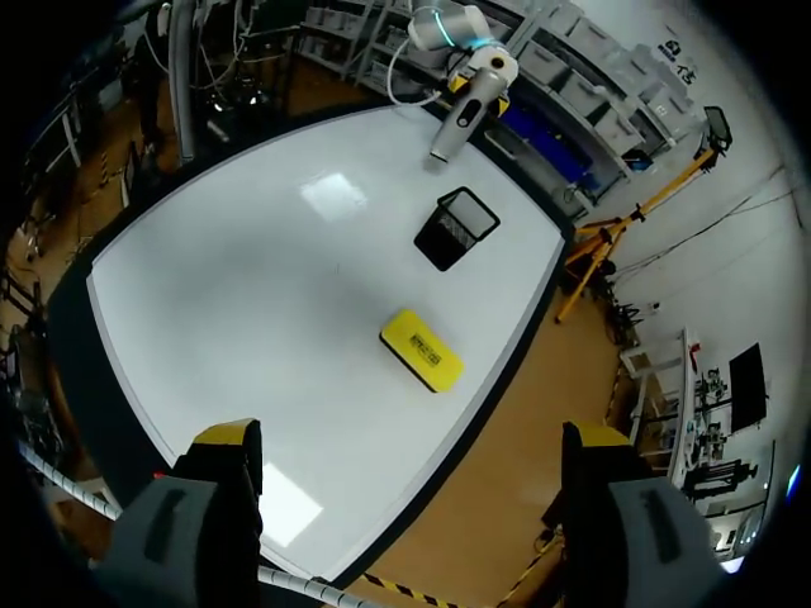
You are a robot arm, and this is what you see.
(1) What's the yellow eraser at [409, 338]'s width? Don't use digits.
Solution: Five centimetres
(2) Length of the yellow eraser at [409, 338] (longest side)? Don't use digits.
Solution: Eleven centimetres
(3) What is the depth value of the yellow eraser at [409, 338]? Don't use digits.
Solution: Thirty-two centimetres
